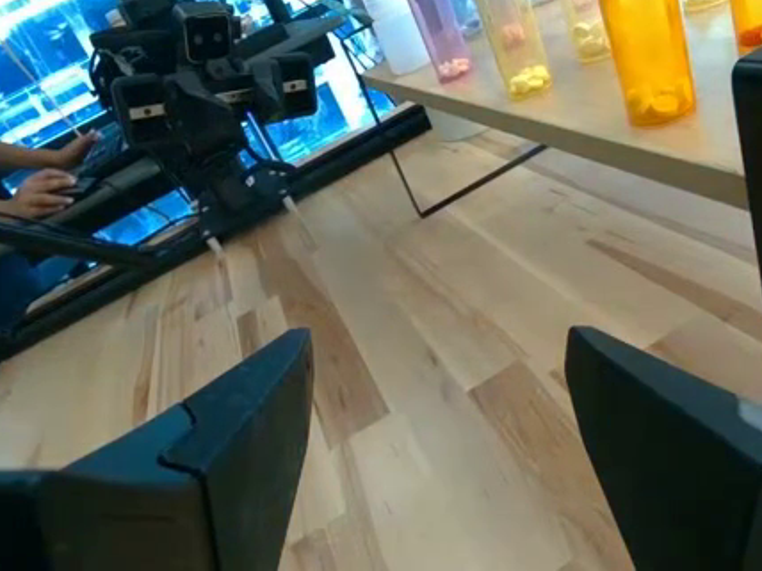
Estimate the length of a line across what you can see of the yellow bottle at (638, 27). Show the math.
Real span ≈ 2.2 cm
Edges: (607, 31), (681, 22)
Span in pixels = sqrt((681 - 607)^2 + (31 - 22)^2) = 75 px
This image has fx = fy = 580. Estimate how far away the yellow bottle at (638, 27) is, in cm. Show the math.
Depth = focal length * real span / span in pixels = 580 * 2.2 / 75 = 17.0 cm
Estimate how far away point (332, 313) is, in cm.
48.4
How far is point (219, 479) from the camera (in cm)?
6.2
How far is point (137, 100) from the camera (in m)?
0.51
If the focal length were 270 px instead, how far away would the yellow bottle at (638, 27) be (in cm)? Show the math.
Depth = focal length * real span / span in pixels = 270 * 2.2 / 75 = 7.9 cm
